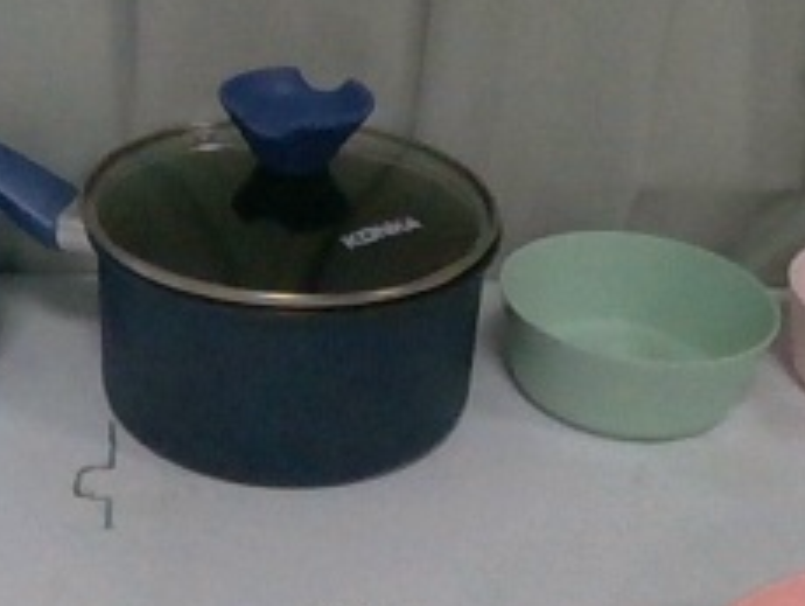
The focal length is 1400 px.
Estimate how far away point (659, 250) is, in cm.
65.4
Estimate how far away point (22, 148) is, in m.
0.646
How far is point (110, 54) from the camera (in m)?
0.619
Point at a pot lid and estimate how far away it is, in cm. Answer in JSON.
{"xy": [393, 222], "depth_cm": 55.0}
